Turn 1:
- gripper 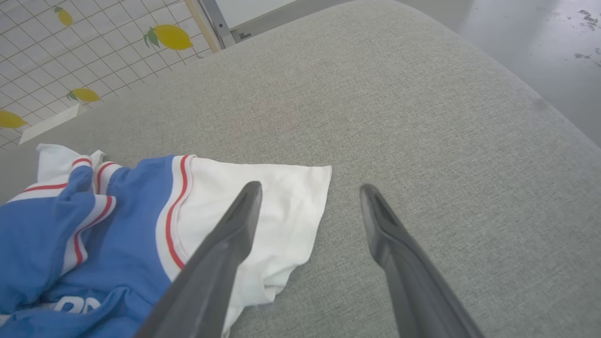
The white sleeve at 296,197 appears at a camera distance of 0.19 m.
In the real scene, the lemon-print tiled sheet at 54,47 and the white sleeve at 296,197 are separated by 0.87 m, point to point.
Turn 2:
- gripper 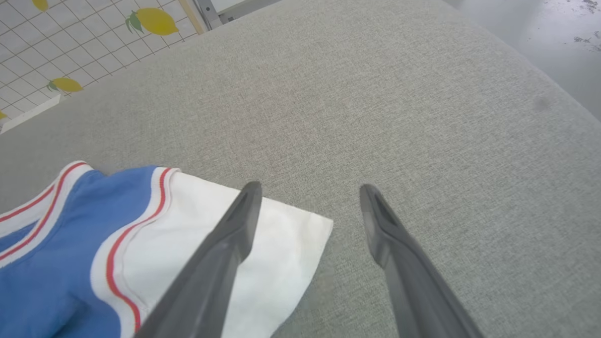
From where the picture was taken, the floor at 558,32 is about 0.65 m away.
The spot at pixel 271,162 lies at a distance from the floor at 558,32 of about 0.96 m.
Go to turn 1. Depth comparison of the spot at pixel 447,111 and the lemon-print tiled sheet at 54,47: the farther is the lemon-print tiled sheet at 54,47.
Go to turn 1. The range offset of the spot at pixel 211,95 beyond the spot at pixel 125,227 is 0.09 m.
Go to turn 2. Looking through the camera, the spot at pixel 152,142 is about 0.22 m away.
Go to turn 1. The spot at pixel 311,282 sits 0.16 m from the camera.
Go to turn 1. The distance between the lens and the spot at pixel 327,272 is 0.16 m.
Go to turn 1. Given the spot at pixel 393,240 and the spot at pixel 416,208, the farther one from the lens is the spot at pixel 416,208.
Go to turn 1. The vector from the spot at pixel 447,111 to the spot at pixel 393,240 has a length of 0.19 m.
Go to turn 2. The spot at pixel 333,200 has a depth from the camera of 0.17 m.
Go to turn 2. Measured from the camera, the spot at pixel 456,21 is 0.24 m away.
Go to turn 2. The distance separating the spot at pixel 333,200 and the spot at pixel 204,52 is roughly 0.24 m.
